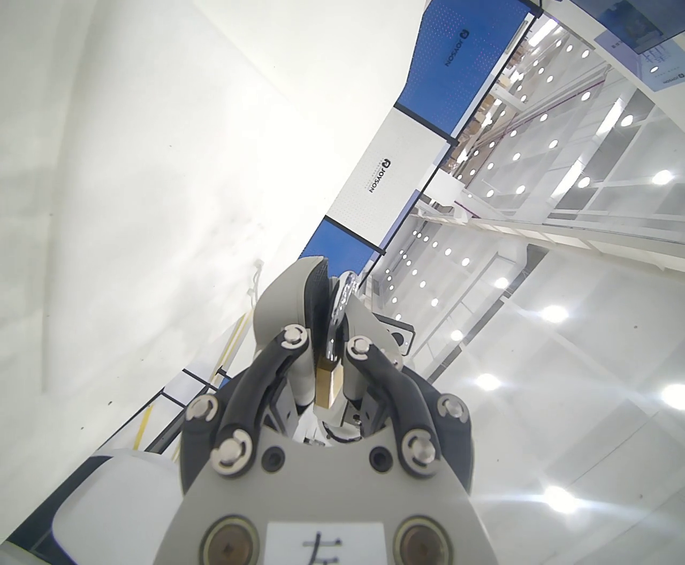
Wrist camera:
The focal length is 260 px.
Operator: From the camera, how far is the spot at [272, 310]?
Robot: 3.9 in, roughly.
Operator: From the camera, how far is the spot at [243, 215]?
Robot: 8.7 in, roughly.
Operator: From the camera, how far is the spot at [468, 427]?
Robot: 2.8 in, roughly.
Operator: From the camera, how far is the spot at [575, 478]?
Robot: 121.7 in, roughly.
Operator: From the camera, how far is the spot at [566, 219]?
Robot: 174.2 in, roughly.
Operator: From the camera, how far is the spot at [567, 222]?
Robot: 169.7 in, roughly.
